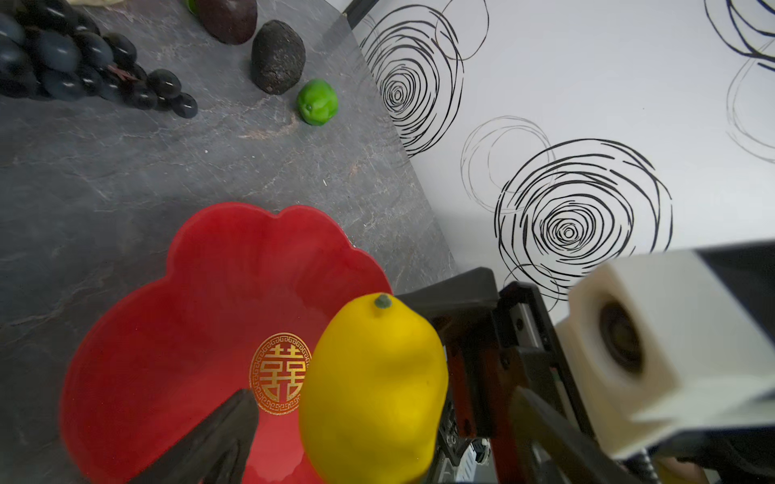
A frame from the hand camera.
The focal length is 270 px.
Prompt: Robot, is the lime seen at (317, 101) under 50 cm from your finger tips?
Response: yes

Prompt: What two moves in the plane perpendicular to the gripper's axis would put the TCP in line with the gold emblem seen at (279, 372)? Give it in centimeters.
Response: 8.8 left / 10.4 down

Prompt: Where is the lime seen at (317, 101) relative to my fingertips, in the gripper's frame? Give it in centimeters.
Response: 8.8 left / 8.4 up / 32.7 forward

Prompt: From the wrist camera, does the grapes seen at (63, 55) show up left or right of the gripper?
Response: left

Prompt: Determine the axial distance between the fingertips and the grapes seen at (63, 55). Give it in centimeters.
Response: 11.1

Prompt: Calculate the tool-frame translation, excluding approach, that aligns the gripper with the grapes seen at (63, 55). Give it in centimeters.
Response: 17.3 left / 10.8 up

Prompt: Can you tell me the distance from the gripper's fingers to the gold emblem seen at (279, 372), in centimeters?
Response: 16.6

